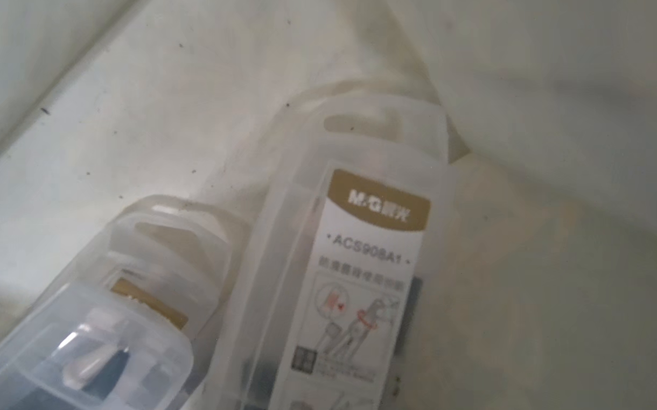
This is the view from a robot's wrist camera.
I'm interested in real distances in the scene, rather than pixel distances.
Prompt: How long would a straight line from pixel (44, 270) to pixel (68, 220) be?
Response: Approximately 18 mm

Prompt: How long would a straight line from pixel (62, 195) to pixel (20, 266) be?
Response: Approximately 27 mm

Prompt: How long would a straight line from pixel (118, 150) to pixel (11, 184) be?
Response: Approximately 35 mm

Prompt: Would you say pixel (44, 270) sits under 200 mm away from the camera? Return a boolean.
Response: True

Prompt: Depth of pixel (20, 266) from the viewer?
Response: Approximately 106 mm

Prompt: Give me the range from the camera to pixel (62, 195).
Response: Approximately 107 mm

